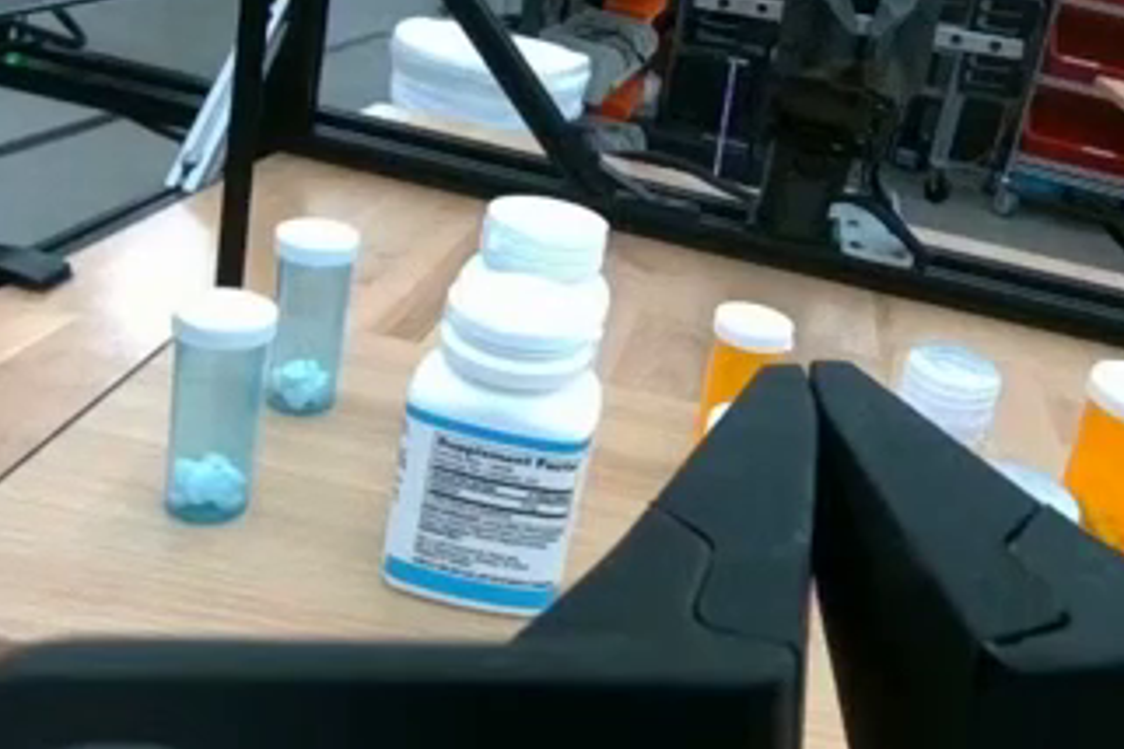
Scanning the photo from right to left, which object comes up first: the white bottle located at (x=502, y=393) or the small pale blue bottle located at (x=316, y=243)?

The white bottle

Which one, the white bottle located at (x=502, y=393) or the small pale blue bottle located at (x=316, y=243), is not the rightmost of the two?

The small pale blue bottle

